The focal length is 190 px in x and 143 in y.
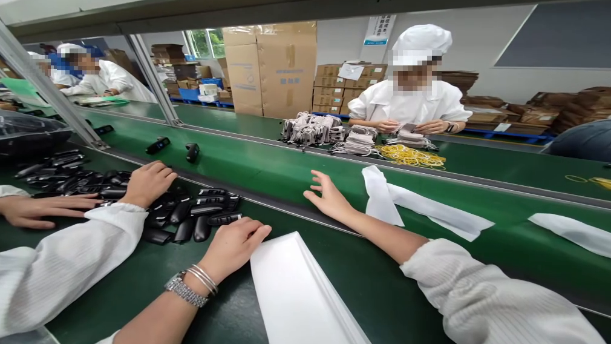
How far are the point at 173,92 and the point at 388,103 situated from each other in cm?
522.9

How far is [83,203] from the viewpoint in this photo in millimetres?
380

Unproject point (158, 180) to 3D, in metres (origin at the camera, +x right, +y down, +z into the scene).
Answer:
(-0.340, 0.025, 0.408)

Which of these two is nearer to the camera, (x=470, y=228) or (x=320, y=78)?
(x=470, y=228)

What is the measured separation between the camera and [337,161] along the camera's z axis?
65.8cm

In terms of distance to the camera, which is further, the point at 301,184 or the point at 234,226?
the point at 301,184

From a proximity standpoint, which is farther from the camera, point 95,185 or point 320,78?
point 320,78

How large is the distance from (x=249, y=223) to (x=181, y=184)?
283mm

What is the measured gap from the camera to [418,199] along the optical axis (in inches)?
17.76

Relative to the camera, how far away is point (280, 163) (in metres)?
0.641

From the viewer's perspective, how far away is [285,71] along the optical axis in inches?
42.35

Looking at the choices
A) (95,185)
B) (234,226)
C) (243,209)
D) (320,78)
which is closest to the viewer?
(234,226)

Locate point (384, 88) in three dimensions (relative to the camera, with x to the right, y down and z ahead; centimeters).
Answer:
(36.7, -52.6, 94.8)

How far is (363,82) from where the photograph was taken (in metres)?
2.869

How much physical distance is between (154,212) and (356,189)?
51.1 cm

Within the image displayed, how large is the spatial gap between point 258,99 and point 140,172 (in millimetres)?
903

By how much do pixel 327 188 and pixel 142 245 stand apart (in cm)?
38.2

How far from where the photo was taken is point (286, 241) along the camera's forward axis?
0.341 meters

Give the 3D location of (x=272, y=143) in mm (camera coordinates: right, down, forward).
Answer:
(-137, -154, 757)

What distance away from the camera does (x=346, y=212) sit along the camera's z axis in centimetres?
37.1

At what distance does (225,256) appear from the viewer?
0.871 feet

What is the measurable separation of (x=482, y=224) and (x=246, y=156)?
0.650m

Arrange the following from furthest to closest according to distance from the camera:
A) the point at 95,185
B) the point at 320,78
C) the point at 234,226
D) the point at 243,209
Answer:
1. the point at 320,78
2. the point at 95,185
3. the point at 243,209
4. the point at 234,226
